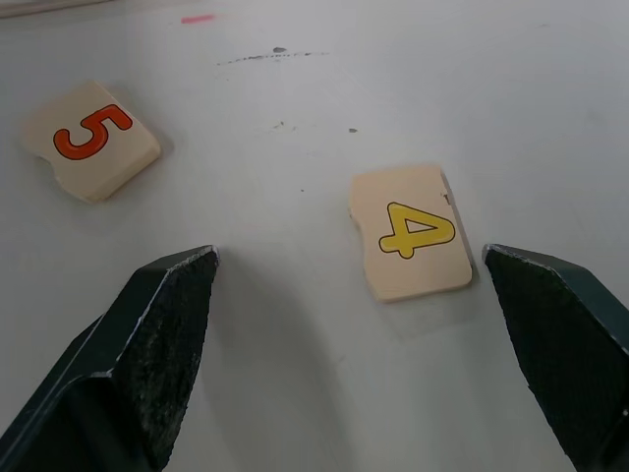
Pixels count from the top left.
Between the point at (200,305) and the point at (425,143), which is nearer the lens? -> The point at (200,305).
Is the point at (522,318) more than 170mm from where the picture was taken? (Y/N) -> N.
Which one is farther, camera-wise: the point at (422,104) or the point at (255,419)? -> The point at (422,104).
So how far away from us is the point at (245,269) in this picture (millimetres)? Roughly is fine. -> 102mm.
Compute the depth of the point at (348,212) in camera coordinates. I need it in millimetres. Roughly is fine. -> 107mm.
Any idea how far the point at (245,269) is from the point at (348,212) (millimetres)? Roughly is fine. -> 32mm.
